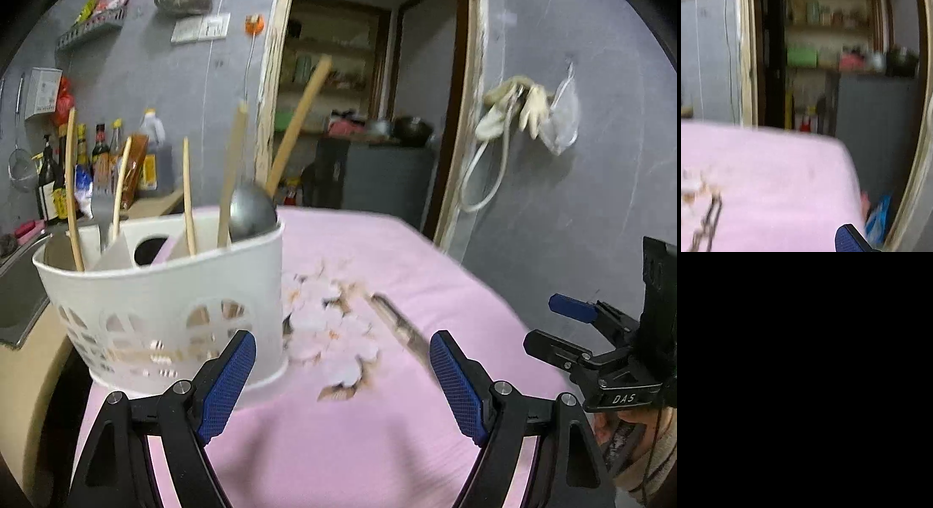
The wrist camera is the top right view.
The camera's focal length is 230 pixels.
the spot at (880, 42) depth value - 1.80 m.
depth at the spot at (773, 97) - 1.60 m.
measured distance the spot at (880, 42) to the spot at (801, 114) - 0.96 m.
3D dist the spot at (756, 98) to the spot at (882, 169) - 0.81 m.
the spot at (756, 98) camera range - 0.84 m.
